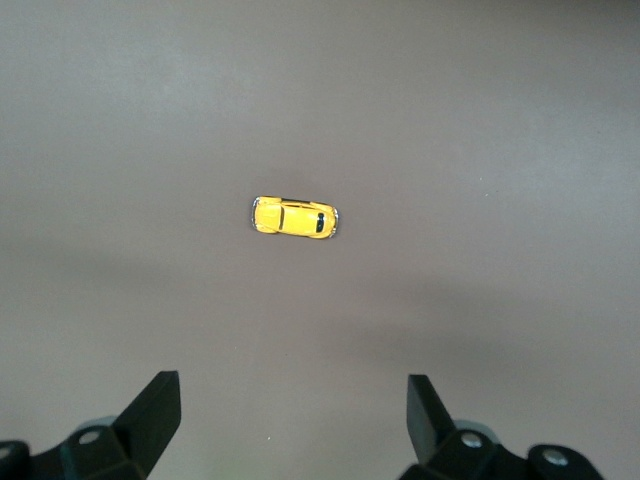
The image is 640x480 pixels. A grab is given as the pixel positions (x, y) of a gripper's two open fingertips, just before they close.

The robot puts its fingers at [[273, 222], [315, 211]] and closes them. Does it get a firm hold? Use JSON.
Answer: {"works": false, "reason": "too_narrow"}

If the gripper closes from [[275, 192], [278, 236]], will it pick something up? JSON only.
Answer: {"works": true}

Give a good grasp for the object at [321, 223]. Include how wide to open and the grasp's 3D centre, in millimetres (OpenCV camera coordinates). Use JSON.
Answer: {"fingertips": [[292, 240], [296, 193]], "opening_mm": 63, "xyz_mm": [-37, -33, 519]}

